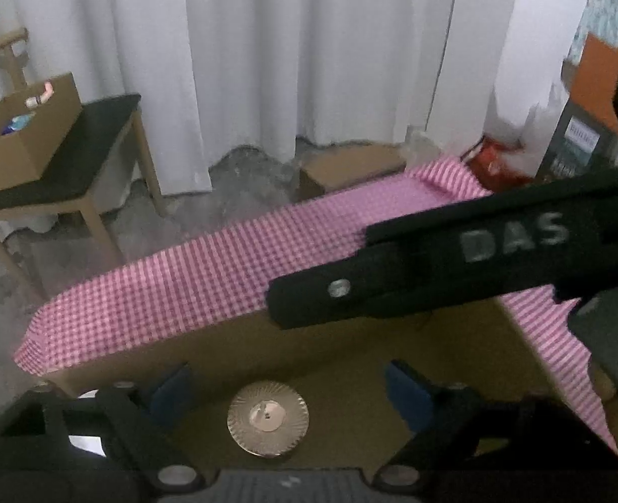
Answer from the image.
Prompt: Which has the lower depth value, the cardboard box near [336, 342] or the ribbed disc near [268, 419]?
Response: the ribbed disc

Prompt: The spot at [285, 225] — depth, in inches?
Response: ~17.4 inches

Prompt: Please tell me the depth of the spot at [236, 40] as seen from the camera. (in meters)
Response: ~0.998 meters

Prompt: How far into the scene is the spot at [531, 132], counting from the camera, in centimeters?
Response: ~133.3 centimeters

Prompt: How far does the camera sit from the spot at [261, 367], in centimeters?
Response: ~27.7 centimeters

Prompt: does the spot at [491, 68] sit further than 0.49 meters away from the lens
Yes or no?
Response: yes

